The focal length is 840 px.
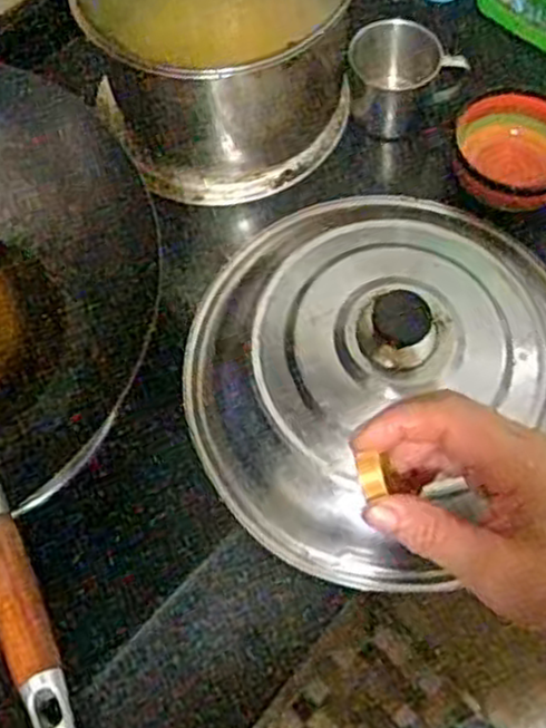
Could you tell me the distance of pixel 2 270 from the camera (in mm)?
637

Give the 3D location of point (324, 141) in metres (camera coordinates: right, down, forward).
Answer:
(0.049, -0.211, 0.776)

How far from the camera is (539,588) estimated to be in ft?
1.203

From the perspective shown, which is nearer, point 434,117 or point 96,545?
point 96,545

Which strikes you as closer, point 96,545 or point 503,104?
point 96,545

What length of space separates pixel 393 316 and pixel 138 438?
21.2cm

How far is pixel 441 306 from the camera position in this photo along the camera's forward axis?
0.625m

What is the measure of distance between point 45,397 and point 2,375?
3.5 centimetres

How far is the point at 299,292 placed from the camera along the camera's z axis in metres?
0.652

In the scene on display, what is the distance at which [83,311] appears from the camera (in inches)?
25.76

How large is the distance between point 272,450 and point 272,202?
323 millimetres

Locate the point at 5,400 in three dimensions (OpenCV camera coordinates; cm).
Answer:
(-19.6, 2.4, 63.9)

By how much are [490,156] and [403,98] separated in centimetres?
9.7

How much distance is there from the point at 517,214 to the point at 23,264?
0.432 m

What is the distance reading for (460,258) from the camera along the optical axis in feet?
2.152

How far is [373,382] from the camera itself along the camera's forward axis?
607 millimetres

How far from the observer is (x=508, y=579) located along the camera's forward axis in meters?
0.370

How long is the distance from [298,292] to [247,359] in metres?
0.065

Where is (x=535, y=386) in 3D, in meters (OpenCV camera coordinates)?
(0.191, 0.014, 0.621)

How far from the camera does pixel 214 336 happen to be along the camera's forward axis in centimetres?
66.3
